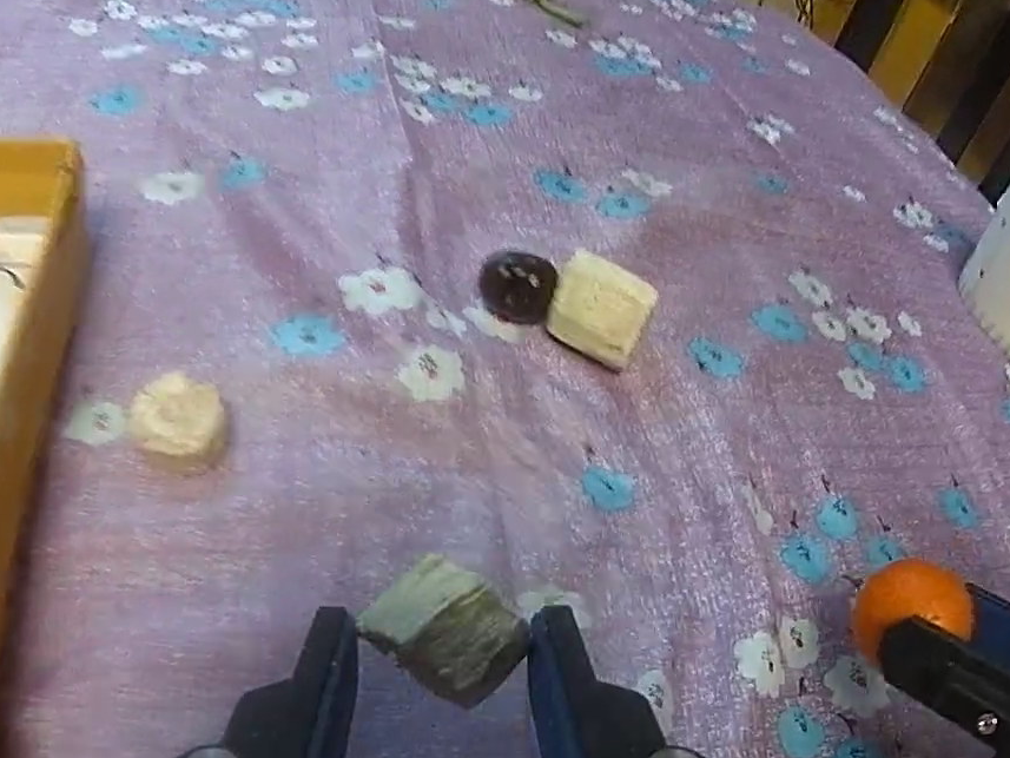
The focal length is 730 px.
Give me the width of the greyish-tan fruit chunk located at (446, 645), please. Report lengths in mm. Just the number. 24
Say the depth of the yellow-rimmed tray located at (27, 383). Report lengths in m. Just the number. 0.170
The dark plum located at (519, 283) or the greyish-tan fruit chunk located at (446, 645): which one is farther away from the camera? dark plum
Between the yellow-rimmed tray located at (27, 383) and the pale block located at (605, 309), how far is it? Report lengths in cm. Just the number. 17.6
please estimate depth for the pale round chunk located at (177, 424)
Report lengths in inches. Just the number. 7.4
